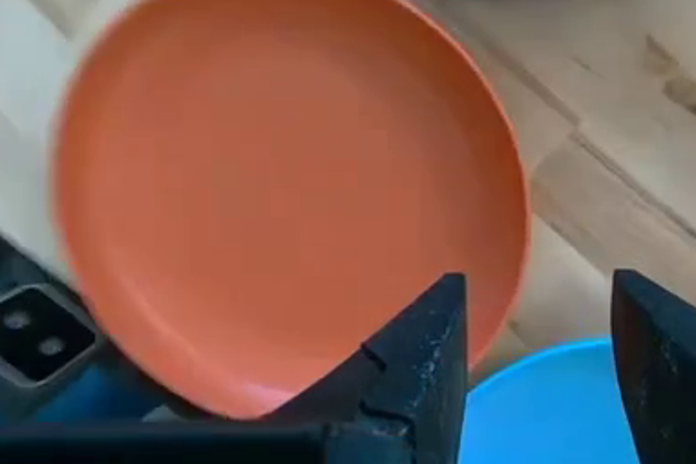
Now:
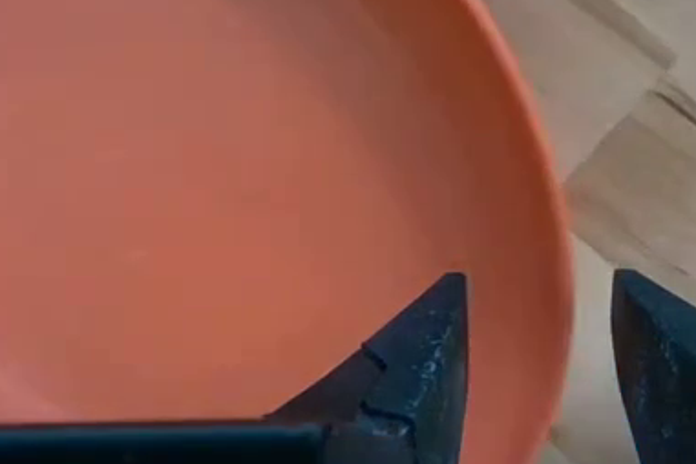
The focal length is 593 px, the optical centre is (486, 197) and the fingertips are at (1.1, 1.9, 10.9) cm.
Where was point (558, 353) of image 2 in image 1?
[516, 277]
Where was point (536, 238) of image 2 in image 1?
[512, 206]
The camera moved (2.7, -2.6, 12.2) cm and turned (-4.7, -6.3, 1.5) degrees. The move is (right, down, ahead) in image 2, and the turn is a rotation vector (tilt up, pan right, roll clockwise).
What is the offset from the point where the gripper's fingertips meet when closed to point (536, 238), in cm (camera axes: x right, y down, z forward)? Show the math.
Same point in image 1: (512, 206)
Lens distortion: small
With the camera's turn undone = (512, 206) rotated by (4.7, 6.3, -1.5) degrees = (578, 156)
Parallax in y = 156 - 238 = -82 px
Pixels from centre = 156 - 197 = -41 px
Depth = (focal length * move down - pixels from centre * move ahead) / parallax = (593 * (-2.6) - (-41) * 12.2) / (-82) = (-1541.8 - (-500.2)) / (-82) = -1041.6 / (-82) = 12.7 cm
Right of the camera = (x - centre x) * depth / focal length = (536 - 486) * 12.7 / 593 = 1.1 cm
Down from the camera = (y - centre y) * depth / focal length = (238 - 197) * 12.7 / 593 = 0.9 cm
Offset = (right, down, depth) - fingertips = (1.1, 0.9, 12.7) - (1.1, 1.9, 10.9) = (0.0, -1.0, 1.8) cm
Is that point where the fingertips would close? no
